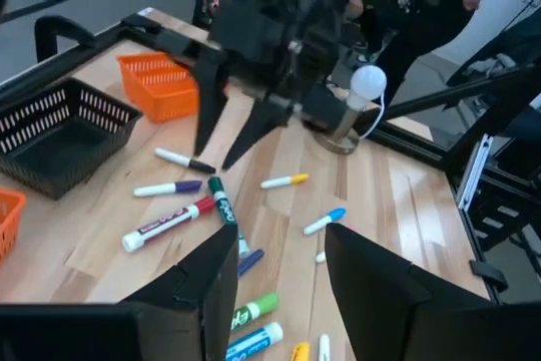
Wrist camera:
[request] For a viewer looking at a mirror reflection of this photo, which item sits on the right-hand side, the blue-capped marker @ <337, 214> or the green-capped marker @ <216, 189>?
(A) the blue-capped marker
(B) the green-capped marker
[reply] (B) the green-capped marker
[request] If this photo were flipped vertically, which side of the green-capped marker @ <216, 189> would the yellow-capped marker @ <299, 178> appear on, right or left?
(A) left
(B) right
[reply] (B) right
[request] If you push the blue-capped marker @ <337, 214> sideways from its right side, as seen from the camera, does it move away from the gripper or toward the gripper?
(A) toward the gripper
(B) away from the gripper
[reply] (A) toward the gripper
